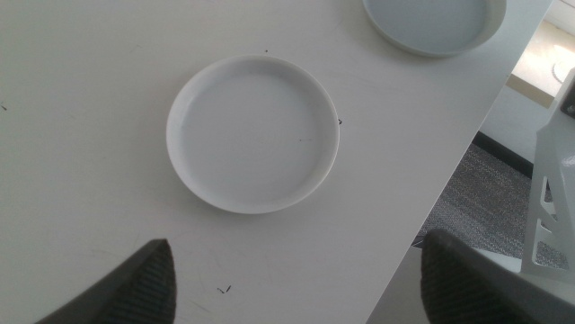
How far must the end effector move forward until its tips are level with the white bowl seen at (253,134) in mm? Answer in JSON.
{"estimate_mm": 312}
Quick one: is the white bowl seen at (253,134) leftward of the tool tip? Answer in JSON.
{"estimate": true}
